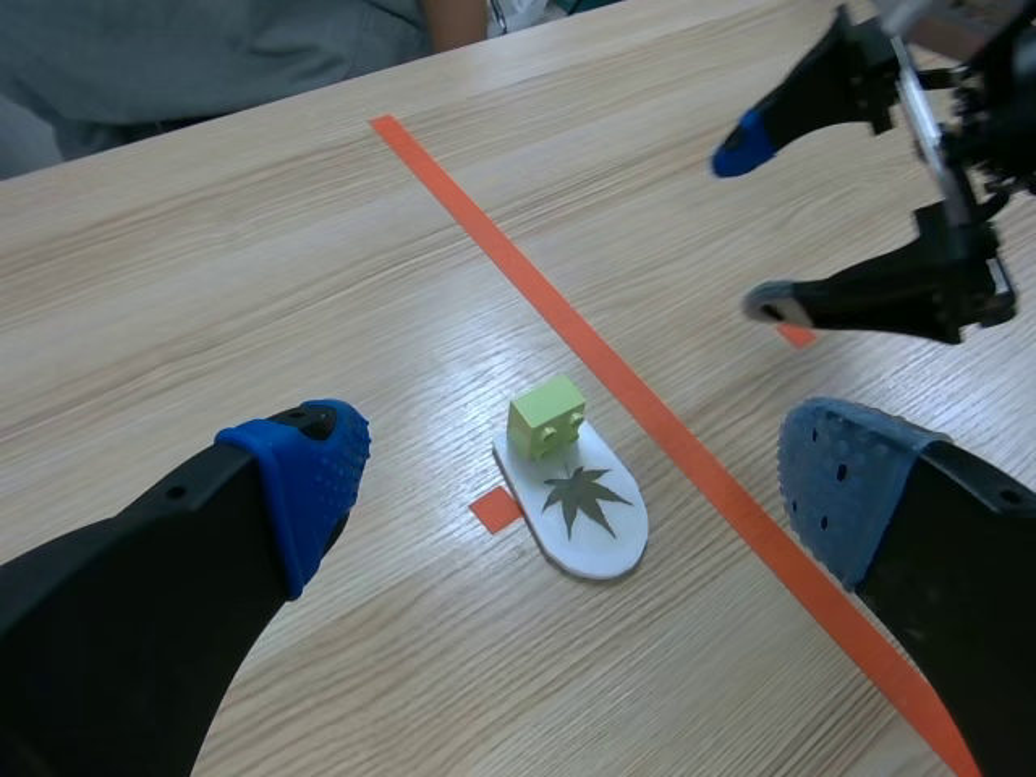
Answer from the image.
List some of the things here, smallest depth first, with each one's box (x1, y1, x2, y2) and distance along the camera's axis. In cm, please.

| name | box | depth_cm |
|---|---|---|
| orange tape strip | [371, 117, 979, 777] | 27.0 |
| light green toy block | [508, 376, 586, 460] | 29.2 |
| orange tape strip | [469, 487, 523, 534] | 30.7 |
| white oval coaster | [494, 422, 649, 580] | 30.8 |
| orange tape strip | [777, 324, 816, 348] | 37.2 |

